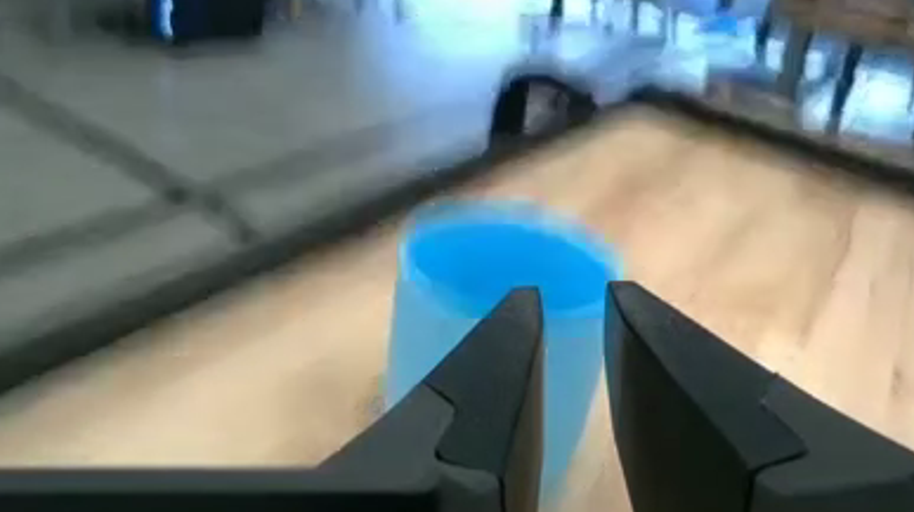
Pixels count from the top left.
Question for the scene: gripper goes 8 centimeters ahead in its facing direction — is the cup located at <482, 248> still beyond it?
Yes.
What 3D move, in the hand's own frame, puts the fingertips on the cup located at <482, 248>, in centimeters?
Left by 1.8 centimeters, down by 8.2 centimeters and forward by 20.1 centimeters.
